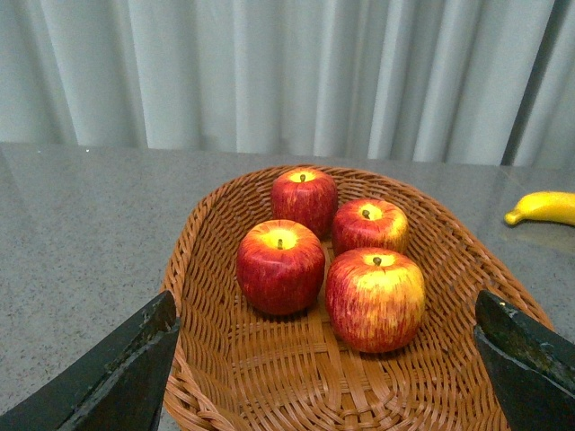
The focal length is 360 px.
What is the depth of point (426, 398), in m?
0.226
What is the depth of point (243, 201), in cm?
38.5
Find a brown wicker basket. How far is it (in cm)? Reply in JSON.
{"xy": [250, 372], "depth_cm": 24.0}
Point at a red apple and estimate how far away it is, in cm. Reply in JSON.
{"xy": [364, 222], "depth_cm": 30.5}
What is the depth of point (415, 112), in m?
0.644
